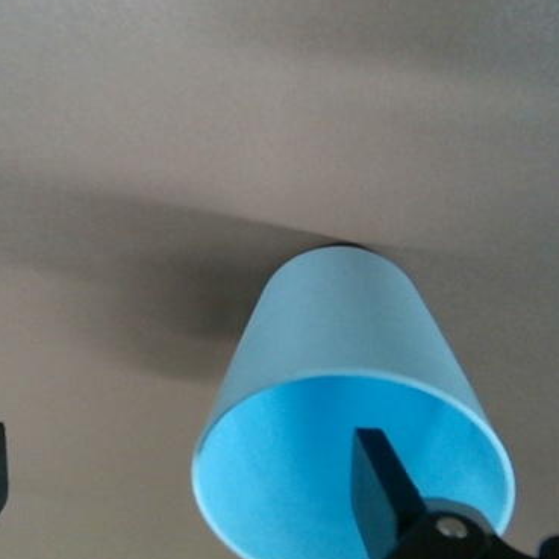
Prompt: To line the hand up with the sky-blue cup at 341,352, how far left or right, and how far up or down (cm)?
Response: right by 3.9 and up by 3.8

